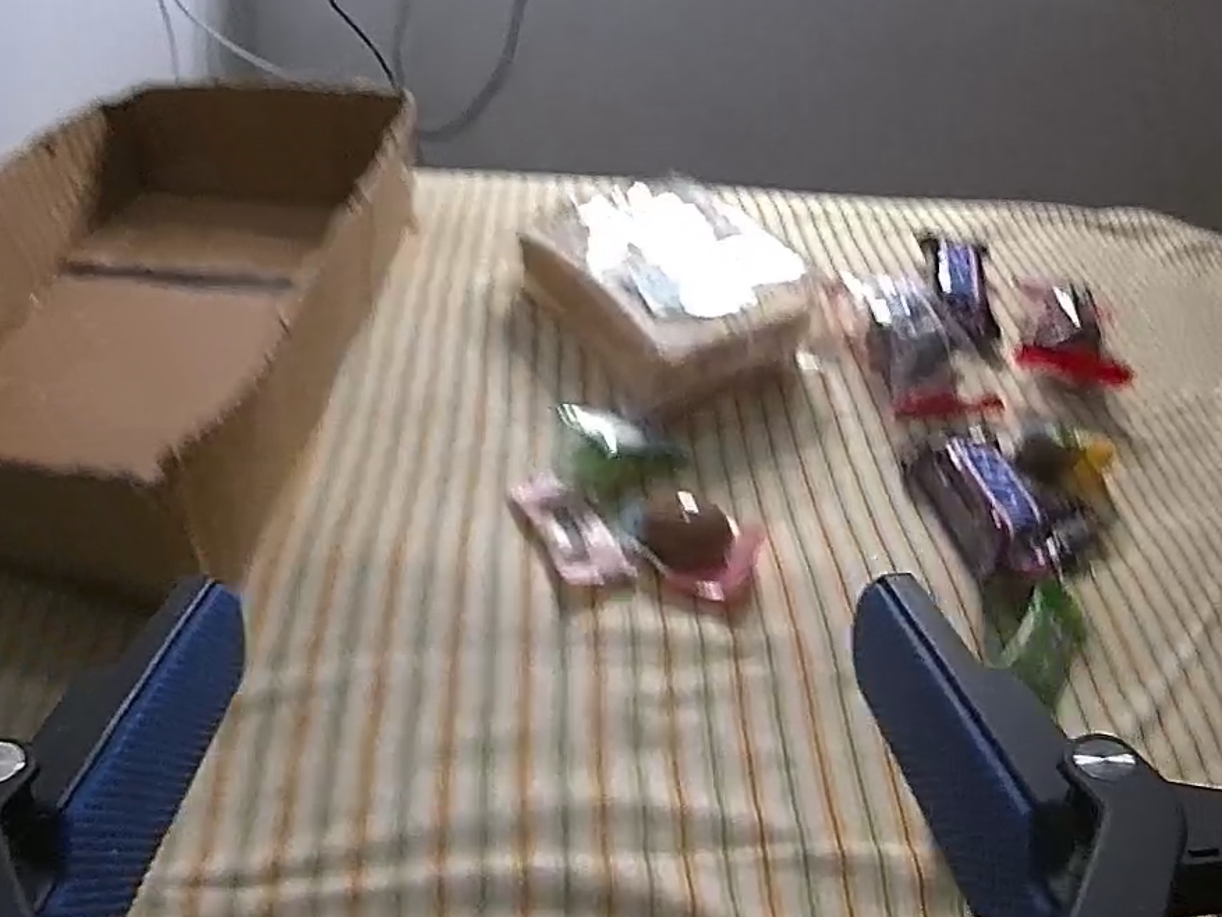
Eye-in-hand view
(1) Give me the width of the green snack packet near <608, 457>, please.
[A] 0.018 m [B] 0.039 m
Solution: [B] 0.039 m
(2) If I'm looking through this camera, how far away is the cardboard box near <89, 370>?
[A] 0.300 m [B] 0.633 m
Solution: [A] 0.300 m
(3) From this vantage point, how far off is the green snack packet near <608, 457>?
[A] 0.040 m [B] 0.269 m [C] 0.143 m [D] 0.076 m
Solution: [B] 0.269 m
